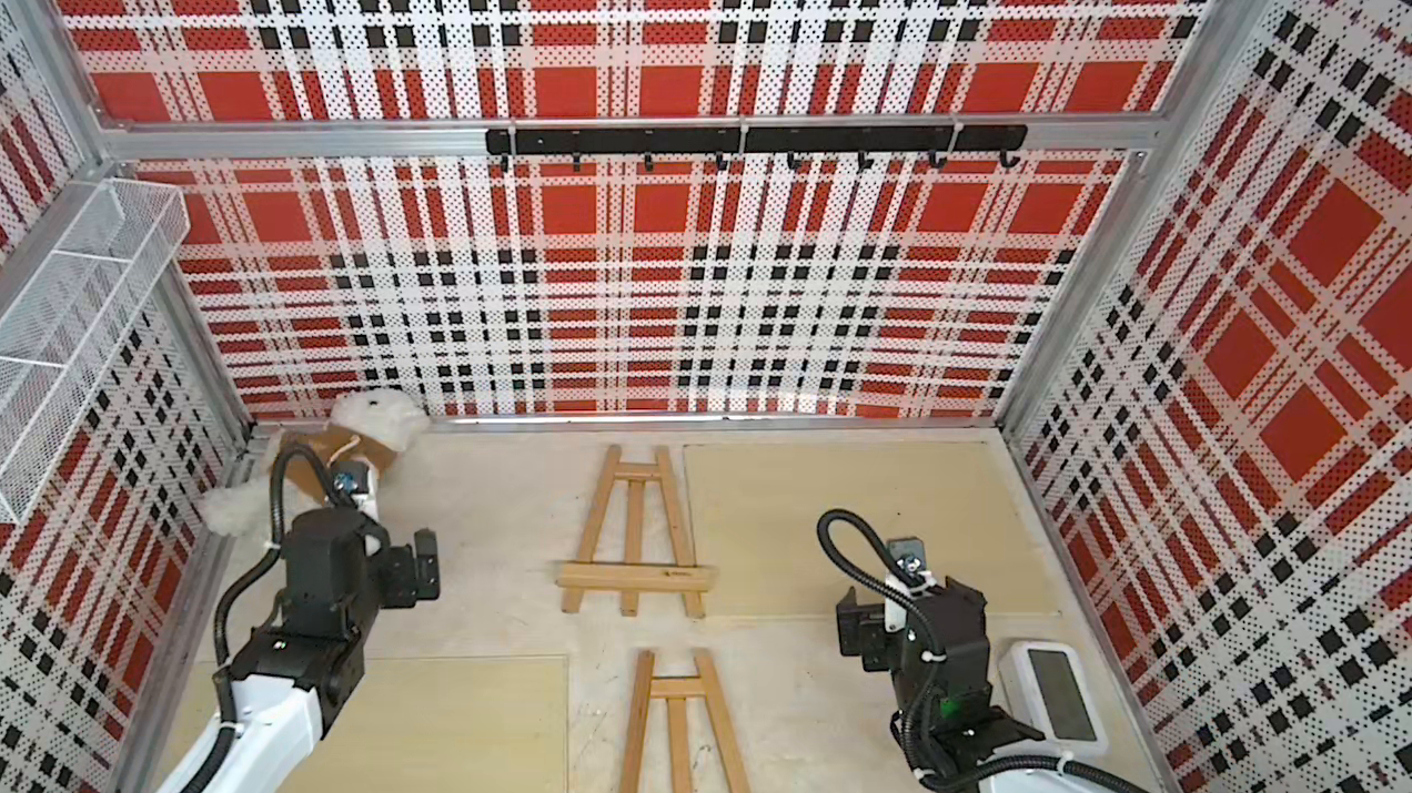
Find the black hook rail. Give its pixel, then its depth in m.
(793, 140), 0.901 m
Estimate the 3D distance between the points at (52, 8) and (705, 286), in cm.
78.4
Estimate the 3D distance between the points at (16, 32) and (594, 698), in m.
0.915
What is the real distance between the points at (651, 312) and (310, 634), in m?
0.694
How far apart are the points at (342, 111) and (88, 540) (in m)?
0.562
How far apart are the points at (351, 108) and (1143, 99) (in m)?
0.879
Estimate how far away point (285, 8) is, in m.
0.828
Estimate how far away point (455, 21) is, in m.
0.835
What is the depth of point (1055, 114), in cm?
91.1
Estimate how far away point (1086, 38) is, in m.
0.855
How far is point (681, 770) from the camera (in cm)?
88.9
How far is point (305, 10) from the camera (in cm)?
82.9
